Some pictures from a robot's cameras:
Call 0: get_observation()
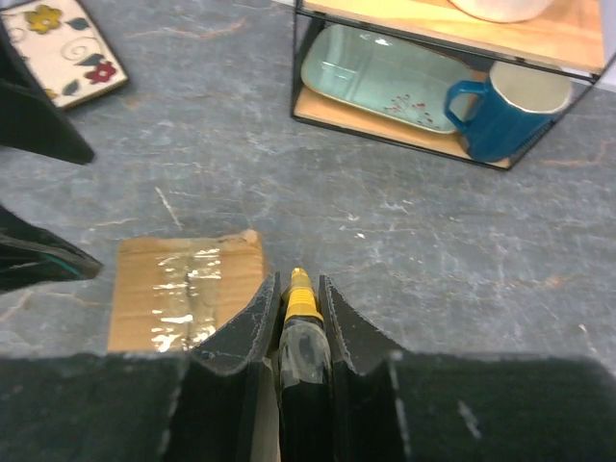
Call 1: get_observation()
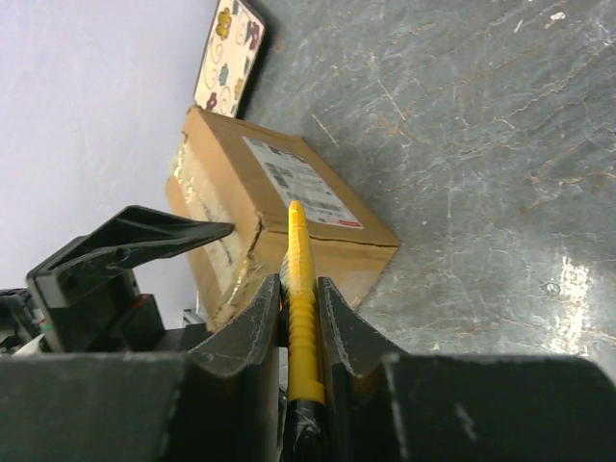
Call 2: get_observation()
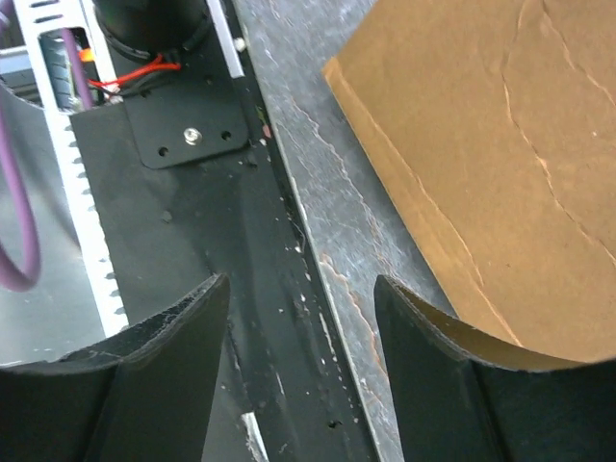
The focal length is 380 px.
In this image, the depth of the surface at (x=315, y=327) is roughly 24 cm.
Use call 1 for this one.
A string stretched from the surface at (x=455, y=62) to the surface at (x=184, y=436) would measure 31 cm.
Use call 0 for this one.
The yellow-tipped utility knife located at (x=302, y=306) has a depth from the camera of 11 cm.
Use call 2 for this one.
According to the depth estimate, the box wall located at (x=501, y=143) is 17 cm from the camera.
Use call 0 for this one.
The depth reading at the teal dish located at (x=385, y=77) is 51 cm.
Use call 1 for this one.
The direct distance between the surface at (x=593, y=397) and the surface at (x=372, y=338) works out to 6 cm.
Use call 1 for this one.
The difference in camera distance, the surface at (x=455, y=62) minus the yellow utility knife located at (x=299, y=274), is 15 cm.
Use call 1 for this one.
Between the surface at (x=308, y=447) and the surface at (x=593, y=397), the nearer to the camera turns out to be the surface at (x=593, y=397).
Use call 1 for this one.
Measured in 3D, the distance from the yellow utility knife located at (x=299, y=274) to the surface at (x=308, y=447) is 6 cm.
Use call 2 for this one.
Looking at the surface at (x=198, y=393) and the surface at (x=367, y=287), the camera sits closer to the surface at (x=198, y=393).
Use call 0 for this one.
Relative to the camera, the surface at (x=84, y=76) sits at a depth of 51 cm.
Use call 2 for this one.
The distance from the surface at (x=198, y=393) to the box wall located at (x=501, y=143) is 16 cm.
